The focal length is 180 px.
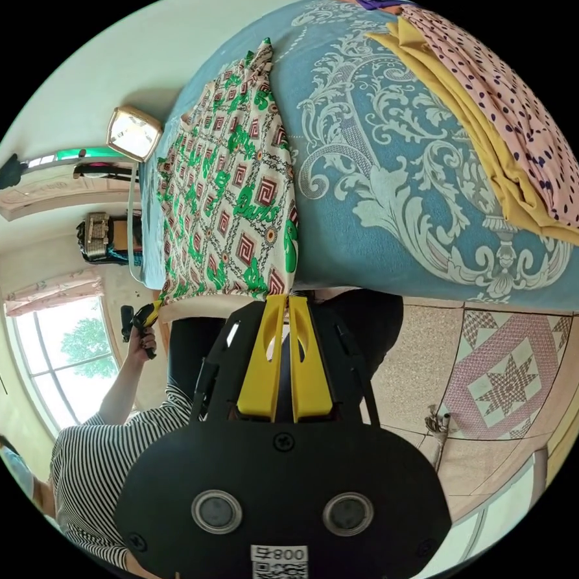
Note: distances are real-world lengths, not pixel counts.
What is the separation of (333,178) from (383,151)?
0.198 ft

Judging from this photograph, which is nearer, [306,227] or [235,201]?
[306,227]

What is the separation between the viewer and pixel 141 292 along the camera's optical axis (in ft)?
7.814

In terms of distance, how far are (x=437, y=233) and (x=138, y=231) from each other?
2.697 meters

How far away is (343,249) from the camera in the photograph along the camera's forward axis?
0.576 feet

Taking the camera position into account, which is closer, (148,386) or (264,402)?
(264,402)

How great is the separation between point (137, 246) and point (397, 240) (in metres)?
2.695

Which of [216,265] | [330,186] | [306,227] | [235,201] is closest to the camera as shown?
[330,186]

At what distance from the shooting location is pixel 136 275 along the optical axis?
889 mm

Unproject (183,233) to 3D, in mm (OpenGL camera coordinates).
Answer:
(-285, 157, -432)

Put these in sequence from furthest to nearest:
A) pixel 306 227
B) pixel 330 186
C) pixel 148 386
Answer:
pixel 148 386, pixel 306 227, pixel 330 186

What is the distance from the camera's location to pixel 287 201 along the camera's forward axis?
204 mm

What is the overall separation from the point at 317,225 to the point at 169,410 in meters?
0.472

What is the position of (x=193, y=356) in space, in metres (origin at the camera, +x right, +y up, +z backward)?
(-0.250, -0.170, -0.411)

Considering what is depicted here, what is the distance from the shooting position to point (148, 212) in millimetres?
751

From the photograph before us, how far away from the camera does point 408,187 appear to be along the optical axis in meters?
0.126

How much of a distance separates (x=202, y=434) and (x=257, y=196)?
269 mm

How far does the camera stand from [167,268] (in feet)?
1.718

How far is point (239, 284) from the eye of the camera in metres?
0.271

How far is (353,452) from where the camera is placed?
0.125ft

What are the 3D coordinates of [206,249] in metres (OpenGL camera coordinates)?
(-0.168, 0.082, -0.342)

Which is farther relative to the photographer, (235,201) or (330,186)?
(235,201)

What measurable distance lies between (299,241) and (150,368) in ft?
11.681
